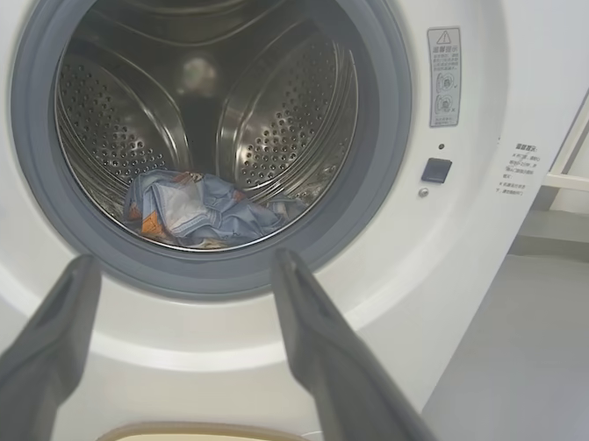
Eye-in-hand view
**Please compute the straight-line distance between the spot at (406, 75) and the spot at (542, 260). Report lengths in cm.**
My estimate is 121.7 cm.

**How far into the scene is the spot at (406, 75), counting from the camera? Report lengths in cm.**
35.1 cm or so.

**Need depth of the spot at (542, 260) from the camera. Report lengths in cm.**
Approximately 138.4 cm.

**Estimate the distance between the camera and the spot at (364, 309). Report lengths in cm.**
Roughly 46.2 cm.

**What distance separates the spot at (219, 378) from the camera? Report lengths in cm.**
The camera is 45.3 cm from the spot at (219, 378).

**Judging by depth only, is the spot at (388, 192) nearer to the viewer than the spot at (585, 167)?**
Yes

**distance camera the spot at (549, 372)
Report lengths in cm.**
The camera is 95.4 cm from the spot at (549, 372).

